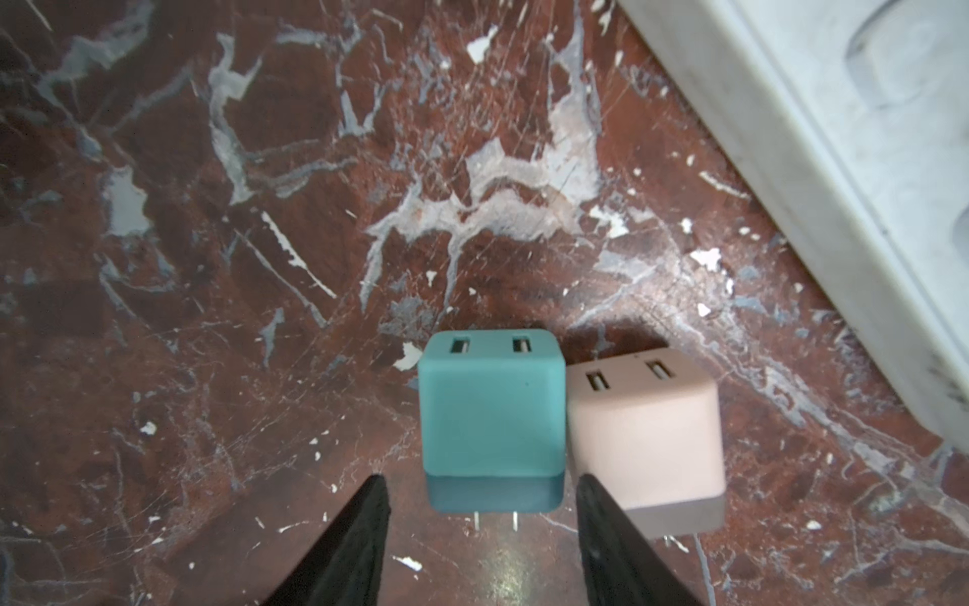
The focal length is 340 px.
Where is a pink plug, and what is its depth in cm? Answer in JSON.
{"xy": [644, 430], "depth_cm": 9.0}
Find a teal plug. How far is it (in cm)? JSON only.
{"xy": [490, 420], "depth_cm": 9.2}
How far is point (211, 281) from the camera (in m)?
0.11
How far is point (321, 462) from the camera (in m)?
0.13
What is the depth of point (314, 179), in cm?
10.3
